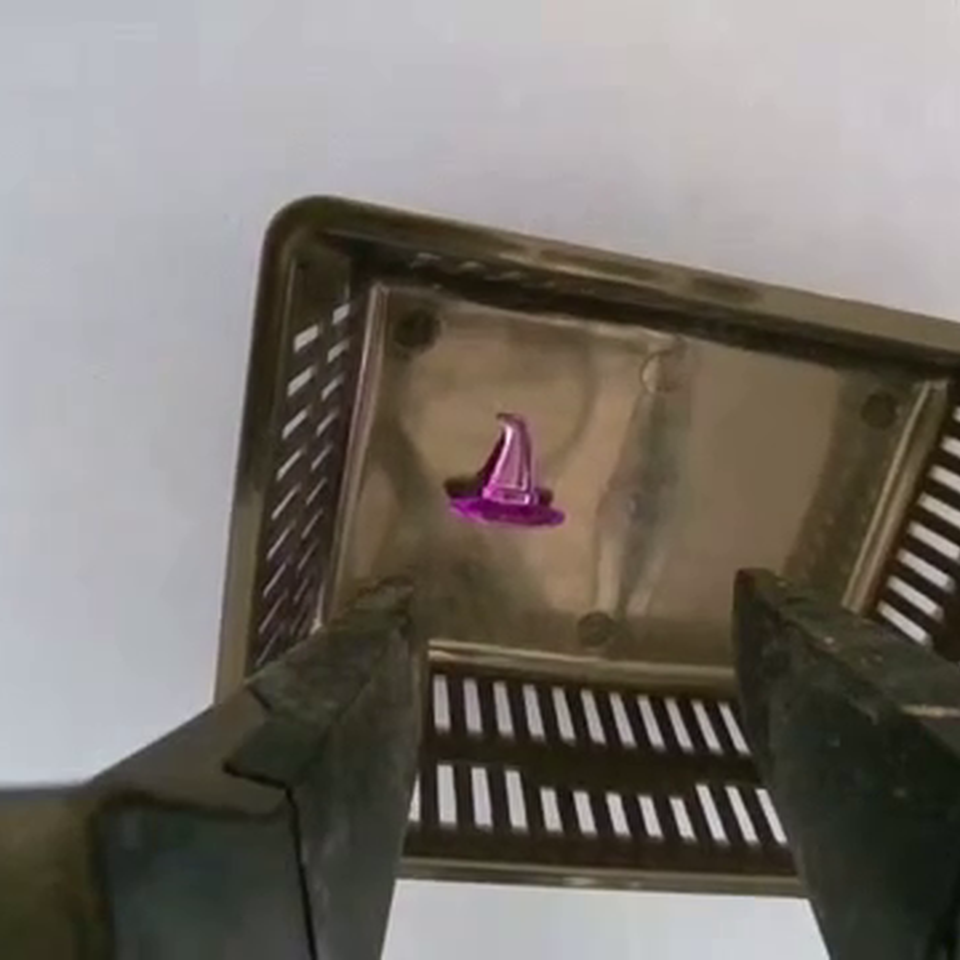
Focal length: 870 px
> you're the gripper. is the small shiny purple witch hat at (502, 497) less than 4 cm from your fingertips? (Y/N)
N
